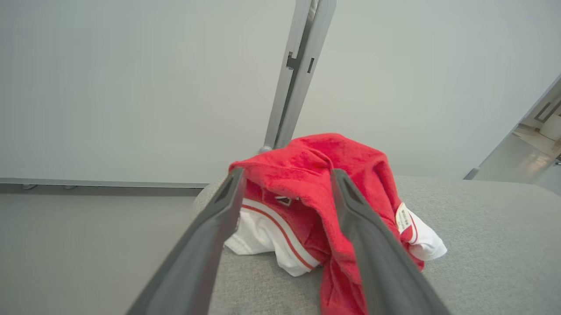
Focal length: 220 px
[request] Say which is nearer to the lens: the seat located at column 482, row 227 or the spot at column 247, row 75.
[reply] The seat located at column 482, row 227 is nearer.
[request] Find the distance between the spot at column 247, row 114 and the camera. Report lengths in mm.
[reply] Close to 572 millimetres.
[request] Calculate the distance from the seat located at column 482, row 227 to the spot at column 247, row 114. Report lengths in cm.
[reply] My estimate is 53.8 centimetres.
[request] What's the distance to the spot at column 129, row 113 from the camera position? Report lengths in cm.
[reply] It's about 49.9 centimetres away.
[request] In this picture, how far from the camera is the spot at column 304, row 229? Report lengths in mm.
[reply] Roughly 193 millimetres.
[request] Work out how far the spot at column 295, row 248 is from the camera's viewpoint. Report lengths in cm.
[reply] Looks like 20.3 centimetres.
